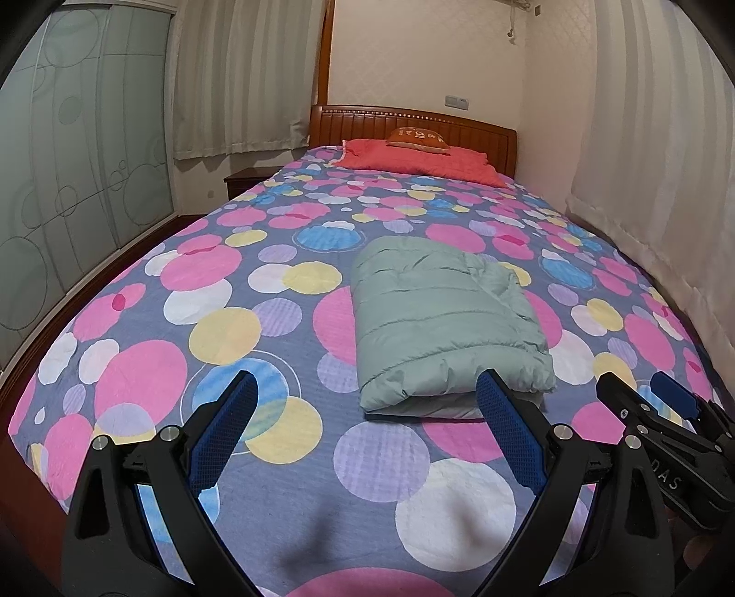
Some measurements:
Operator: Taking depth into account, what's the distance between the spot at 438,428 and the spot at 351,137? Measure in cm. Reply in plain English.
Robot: Best guess: 191.3 centimetres.
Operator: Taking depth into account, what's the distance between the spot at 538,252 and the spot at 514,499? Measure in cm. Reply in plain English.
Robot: Best guess: 65.2 centimetres.
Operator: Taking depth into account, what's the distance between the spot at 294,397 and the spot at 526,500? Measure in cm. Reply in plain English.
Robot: Best guess: 26.0 centimetres.
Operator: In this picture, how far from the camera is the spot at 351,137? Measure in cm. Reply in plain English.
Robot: Depth: 171.7 centimetres.
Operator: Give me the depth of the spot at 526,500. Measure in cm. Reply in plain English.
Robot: About 18.0 centimetres.
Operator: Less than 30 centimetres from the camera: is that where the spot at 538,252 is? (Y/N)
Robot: N
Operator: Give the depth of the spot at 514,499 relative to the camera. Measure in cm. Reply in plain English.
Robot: Maybe 18.4 centimetres.
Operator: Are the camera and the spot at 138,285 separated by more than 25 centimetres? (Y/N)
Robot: Y
